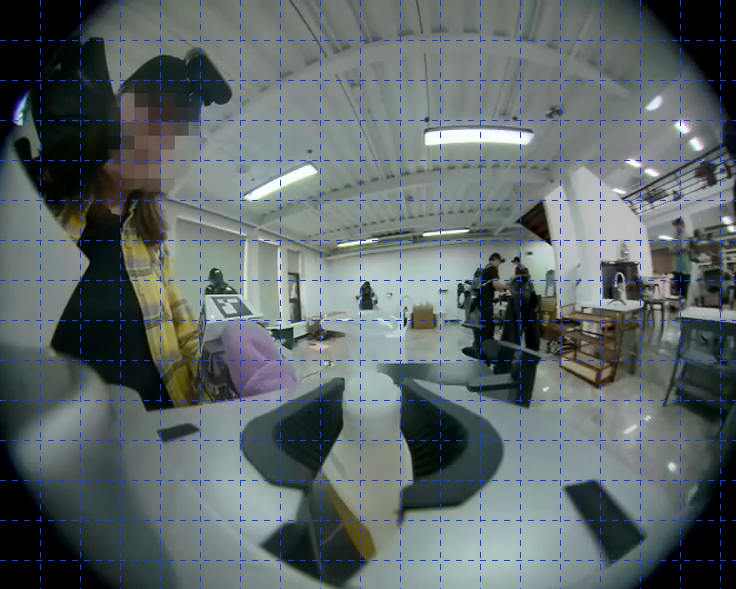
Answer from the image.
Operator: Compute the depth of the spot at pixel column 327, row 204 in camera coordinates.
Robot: 2.87m
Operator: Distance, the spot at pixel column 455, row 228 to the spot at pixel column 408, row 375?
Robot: 4.40m
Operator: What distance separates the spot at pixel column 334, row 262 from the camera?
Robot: 5.58m
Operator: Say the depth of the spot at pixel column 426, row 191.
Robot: 2.91m
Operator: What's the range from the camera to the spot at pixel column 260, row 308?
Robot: 3.67m
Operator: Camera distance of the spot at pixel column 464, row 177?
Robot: 2.22m
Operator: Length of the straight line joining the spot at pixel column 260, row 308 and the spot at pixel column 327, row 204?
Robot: 2.80m
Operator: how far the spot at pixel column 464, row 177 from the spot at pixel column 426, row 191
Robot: 0.82m
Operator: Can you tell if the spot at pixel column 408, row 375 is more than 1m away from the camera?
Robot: no
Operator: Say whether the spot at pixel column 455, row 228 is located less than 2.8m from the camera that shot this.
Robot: no
